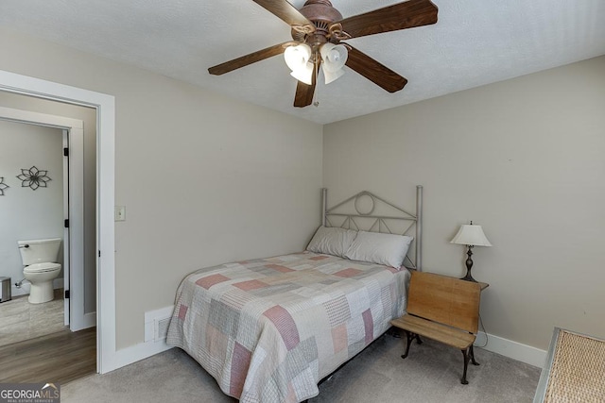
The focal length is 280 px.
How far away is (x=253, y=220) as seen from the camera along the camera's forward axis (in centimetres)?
321

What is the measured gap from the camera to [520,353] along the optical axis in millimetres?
2443

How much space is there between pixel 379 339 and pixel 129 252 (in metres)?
2.43

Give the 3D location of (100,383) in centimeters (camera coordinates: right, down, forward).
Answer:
(-147, 133, 207)

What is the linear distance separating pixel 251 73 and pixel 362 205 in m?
2.03

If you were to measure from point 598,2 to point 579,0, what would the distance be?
12 cm

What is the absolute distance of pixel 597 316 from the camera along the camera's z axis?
2.13 meters

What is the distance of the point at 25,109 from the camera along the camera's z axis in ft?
8.79

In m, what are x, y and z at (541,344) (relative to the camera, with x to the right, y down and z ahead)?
(1.99, 1.20, 2.37)

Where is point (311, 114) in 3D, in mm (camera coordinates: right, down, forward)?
(113, -1093, 3566)

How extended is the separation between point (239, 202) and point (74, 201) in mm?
1712

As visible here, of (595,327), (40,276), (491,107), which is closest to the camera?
(595,327)

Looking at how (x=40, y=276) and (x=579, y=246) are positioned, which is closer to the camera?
(x=579, y=246)

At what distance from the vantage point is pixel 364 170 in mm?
3574

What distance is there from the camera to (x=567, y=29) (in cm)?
179

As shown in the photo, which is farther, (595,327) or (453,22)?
(595,327)

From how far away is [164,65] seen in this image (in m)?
2.33

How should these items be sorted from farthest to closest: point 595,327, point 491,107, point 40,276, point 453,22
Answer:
1. point 40,276
2. point 491,107
3. point 595,327
4. point 453,22

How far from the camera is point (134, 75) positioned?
2.36 meters

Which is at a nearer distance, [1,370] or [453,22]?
[453,22]

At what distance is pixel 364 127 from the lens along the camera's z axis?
3.56 metres

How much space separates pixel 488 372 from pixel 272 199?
2586mm

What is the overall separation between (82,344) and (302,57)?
317cm
